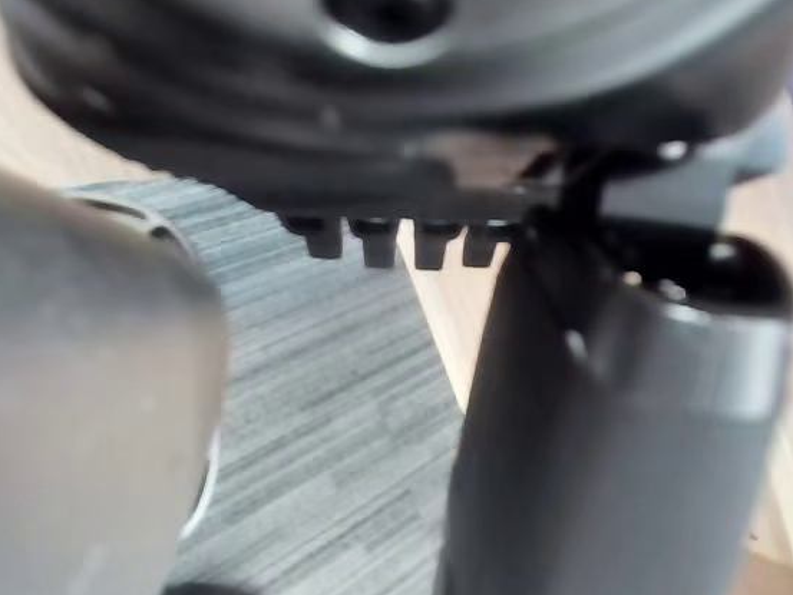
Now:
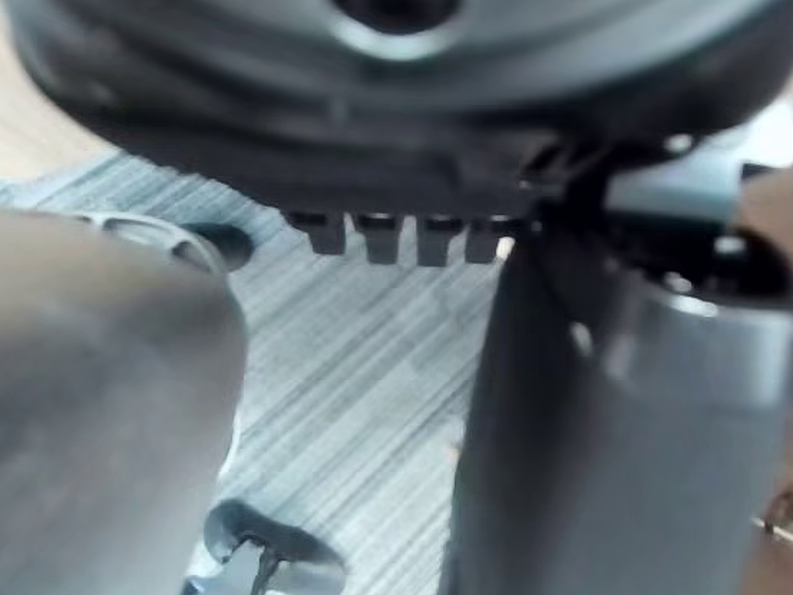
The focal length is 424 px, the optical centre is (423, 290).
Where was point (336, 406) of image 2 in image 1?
[238, 507]
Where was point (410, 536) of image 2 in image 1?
out of view
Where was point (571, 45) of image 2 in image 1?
moved
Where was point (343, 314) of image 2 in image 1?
[281, 409]
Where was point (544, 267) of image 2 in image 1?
on the gripper
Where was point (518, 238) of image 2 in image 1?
on the gripper
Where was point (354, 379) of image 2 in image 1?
[268, 481]
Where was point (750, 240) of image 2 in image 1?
on the gripper
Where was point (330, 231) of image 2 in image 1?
on the gripper
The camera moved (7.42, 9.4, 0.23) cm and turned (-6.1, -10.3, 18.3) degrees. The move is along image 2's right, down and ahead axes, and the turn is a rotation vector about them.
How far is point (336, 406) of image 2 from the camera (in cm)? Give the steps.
Same point in image 1: (238, 507)
Lens distortion: small
Without the rotation = (238, 507) rotated by (6.1, 10.3, -18.3) degrees = (391, 476)
Shift in y = 476 - 406 = 70 px
Pixels from centre = 476 - 290 = 186 px
Depth = (focal length · move down - pixels from centre · move ahead) / shift = (424 · 9.4 - 186 · 0.23) / 70 = (3985.6 - 42.78) / 70 = 3942.82 / 70 = 56.3 cm
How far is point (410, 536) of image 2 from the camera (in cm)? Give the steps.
Same point in image 1: out of view, so can't triangulate
Depth ≈ 59.7 cm
